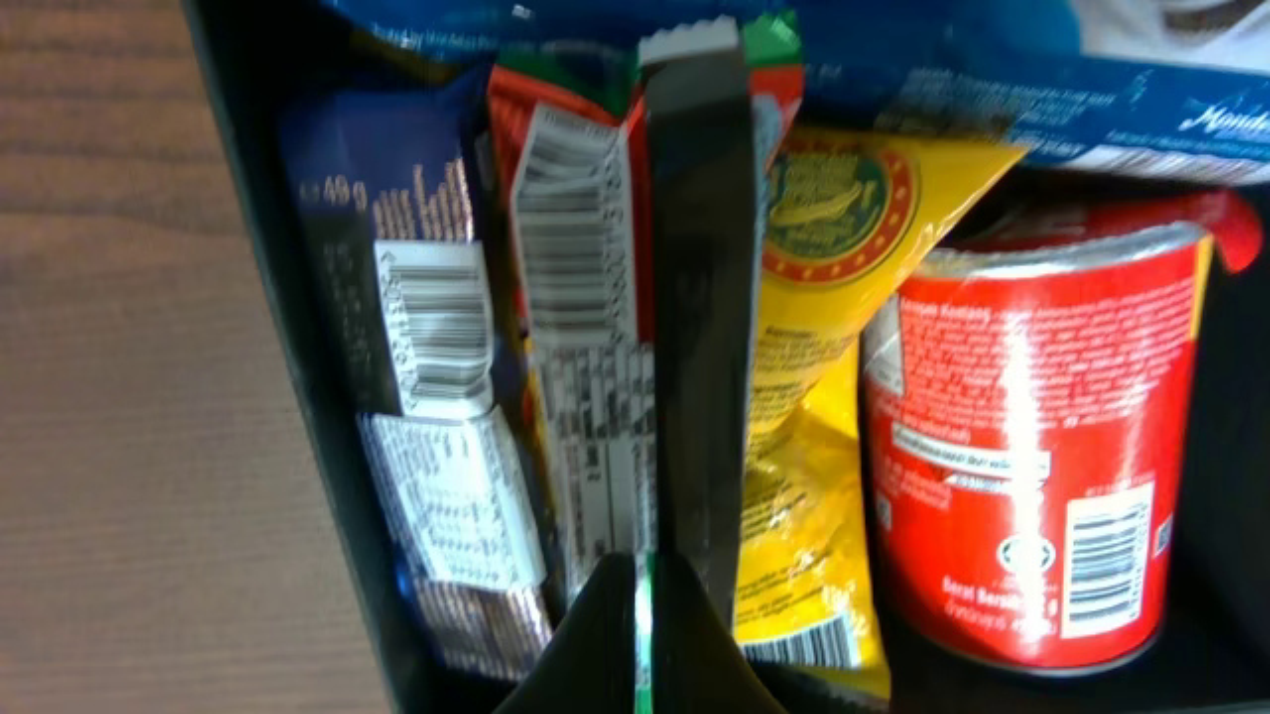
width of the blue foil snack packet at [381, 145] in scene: 2.8cm
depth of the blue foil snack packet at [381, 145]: 8.7cm
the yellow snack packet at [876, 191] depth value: 9.6cm
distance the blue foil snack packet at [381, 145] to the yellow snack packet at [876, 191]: 7.1cm
